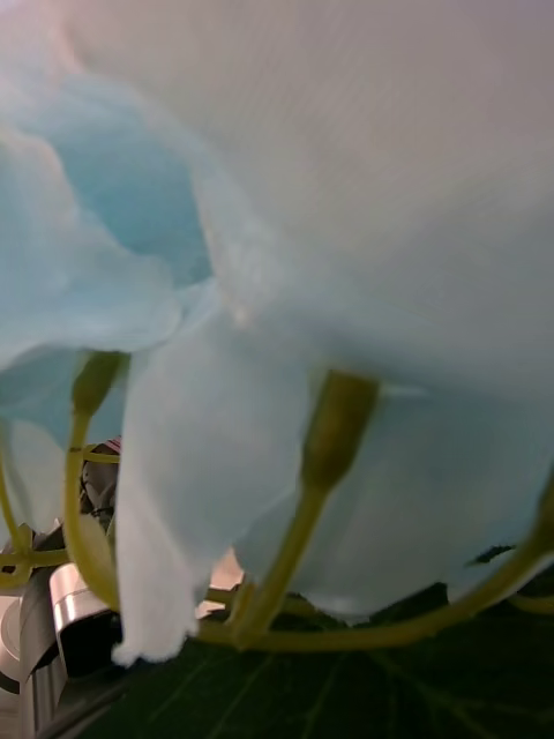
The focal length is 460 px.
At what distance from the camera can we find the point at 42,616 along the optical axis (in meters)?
0.22

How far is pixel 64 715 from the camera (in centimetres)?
16.5

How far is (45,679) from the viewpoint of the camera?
184 mm

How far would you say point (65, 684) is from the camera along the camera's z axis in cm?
17.6

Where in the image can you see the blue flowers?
[278,231]
